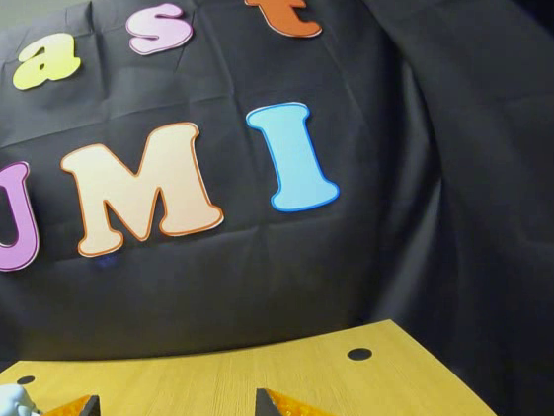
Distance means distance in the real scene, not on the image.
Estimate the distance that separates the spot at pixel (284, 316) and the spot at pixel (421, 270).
16.2 inches
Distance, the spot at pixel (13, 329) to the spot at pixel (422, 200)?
48.3 inches
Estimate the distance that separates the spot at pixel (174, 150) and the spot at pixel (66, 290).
19.3 inches
